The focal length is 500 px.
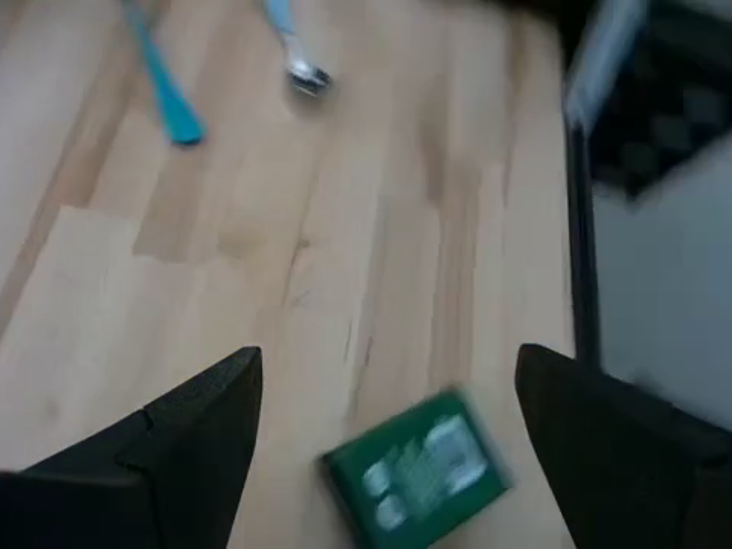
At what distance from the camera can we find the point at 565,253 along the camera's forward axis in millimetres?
343

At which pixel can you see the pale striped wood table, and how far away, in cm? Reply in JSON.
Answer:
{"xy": [310, 261], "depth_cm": 29.3}

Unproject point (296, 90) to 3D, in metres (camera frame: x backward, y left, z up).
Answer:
(-0.337, 0.048, 0.126)

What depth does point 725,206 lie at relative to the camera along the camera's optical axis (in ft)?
2.984

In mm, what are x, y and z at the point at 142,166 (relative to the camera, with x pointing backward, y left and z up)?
(-287, 133, 64)

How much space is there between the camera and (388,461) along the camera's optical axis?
0.232 m

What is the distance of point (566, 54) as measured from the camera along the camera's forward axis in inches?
16.66

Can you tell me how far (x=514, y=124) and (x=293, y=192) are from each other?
18.3cm

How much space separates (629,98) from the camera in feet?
1.590

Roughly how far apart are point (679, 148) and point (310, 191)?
0.434 metres

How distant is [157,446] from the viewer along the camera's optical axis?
0.063 meters

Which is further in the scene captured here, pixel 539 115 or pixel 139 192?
pixel 539 115

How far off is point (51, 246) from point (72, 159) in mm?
56

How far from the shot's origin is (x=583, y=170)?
37.8cm

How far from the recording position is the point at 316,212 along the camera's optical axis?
30.6 centimetres

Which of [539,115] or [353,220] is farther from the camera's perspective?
[539,115]

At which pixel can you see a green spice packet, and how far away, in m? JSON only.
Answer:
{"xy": [417, 468], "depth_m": 0.234}

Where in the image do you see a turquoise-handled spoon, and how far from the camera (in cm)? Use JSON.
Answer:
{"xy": [163, 92], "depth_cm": 30.8}

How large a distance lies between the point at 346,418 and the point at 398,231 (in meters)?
0.121

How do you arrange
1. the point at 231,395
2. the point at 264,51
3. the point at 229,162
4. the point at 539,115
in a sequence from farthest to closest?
the point at 539,115
the point at 264,51
the point at 229,162
the point at 231,395
